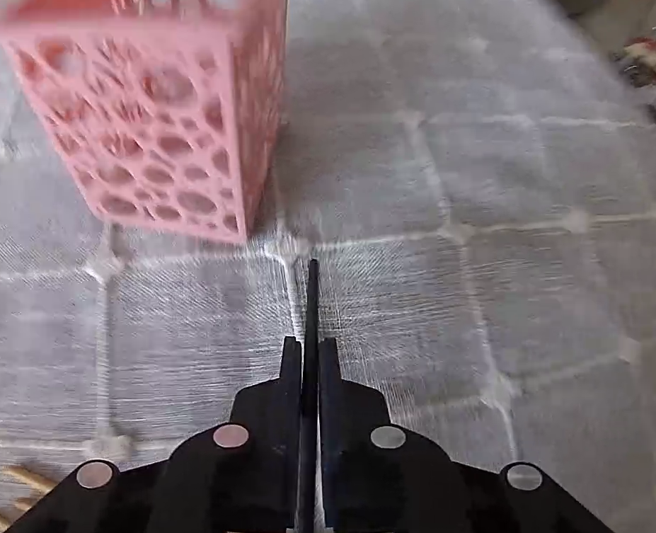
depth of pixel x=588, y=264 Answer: 6.8 in or so.
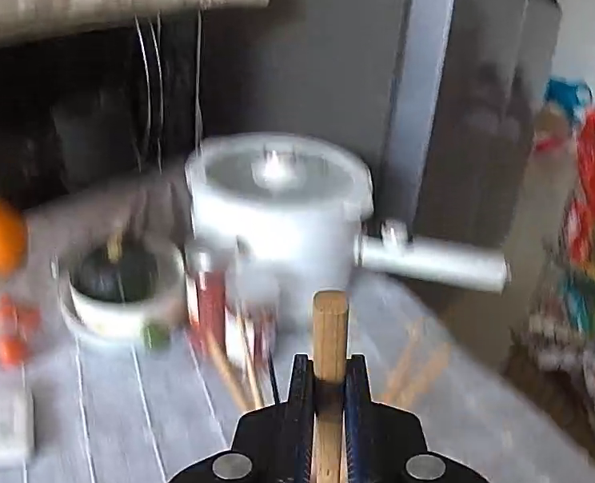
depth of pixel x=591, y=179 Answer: 23.1 in or so.
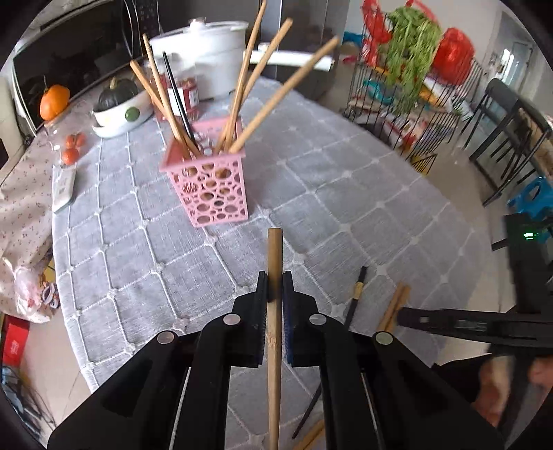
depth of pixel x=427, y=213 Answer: 10.3 in or so.
